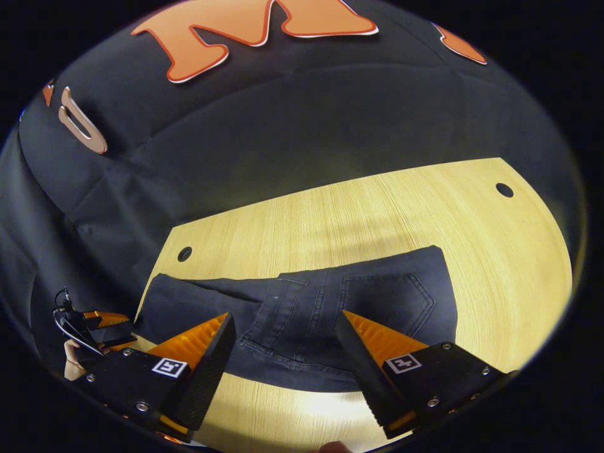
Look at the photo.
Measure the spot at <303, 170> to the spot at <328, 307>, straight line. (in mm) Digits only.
323
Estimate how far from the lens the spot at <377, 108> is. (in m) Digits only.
0.294
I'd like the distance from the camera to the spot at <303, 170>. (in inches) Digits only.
16.9
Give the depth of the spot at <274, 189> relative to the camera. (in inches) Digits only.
18.8
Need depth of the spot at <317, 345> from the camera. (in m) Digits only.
0.192
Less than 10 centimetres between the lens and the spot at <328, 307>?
no
